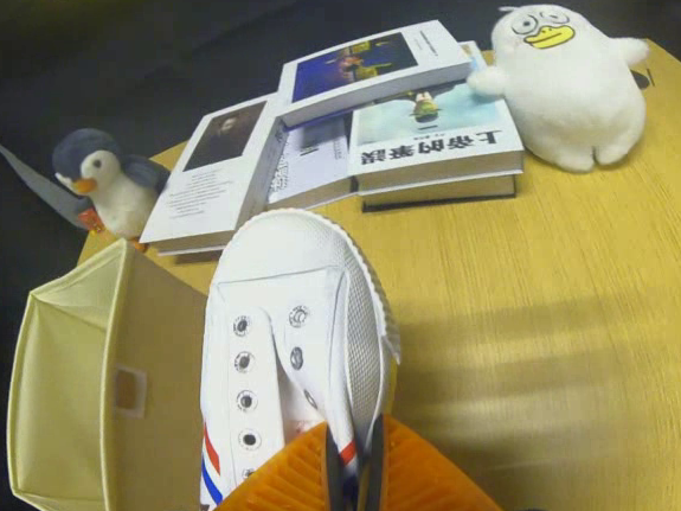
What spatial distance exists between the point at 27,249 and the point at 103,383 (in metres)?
0.91

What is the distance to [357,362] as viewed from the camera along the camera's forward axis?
13.4 centimetres

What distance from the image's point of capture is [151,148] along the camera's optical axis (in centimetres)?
83.9

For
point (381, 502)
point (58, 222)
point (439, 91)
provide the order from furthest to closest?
1. point (58, 222)
2. point (439, 91)
3. point (381, 502)

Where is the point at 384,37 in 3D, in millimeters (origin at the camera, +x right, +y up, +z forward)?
(58, 357, 470)

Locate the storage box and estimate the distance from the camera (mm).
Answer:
[107,401], 210 mm

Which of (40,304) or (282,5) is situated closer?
(40,304)

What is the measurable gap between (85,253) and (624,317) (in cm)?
87.9

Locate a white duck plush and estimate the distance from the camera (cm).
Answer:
(569, 88), 28.0 cm

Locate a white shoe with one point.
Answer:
(284, 330)

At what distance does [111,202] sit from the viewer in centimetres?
50.4

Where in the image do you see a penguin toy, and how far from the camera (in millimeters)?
(113, 181), 484 millimeters

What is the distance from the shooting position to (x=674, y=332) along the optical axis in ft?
0.77

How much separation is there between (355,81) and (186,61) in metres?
0.45

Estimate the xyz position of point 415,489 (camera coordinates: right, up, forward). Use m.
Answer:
(0.020, -0.073, 0.087)

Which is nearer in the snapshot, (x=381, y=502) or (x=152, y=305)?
(x=381, y=502)

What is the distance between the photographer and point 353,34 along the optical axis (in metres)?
0.61

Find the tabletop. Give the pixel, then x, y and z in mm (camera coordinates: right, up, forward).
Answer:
(628, 306), at (247, -47, 266)

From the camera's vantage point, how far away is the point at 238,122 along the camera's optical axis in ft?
1.78

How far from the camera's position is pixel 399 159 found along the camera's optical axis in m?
0.36

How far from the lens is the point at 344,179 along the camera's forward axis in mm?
439

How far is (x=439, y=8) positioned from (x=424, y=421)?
28.24 inches
